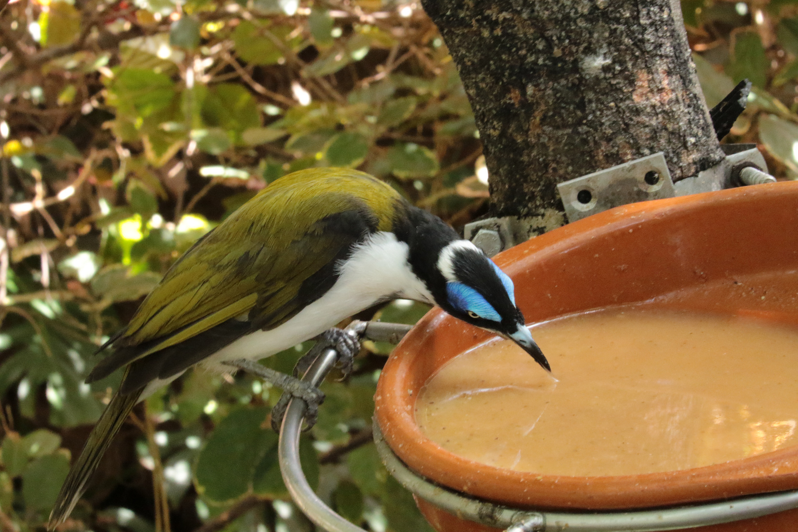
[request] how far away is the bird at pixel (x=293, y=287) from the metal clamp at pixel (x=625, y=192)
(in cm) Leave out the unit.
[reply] 16.0
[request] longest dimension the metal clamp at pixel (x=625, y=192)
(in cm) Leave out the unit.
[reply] 13.7
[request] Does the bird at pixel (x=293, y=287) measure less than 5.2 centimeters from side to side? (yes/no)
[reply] No
